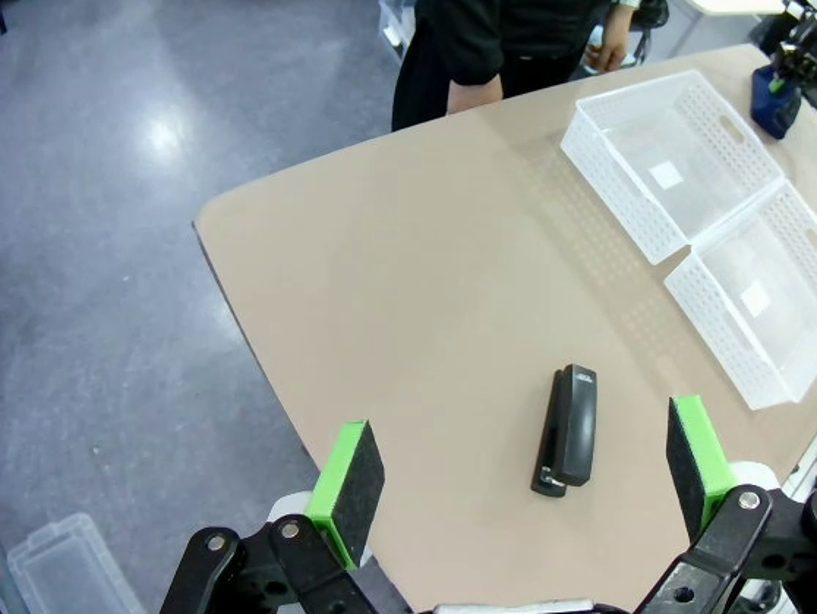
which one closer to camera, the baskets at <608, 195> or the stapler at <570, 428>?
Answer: the stapler
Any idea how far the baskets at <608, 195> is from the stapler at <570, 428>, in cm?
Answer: 30.4 centimeters
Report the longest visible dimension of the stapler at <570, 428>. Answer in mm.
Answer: 121 millimeters
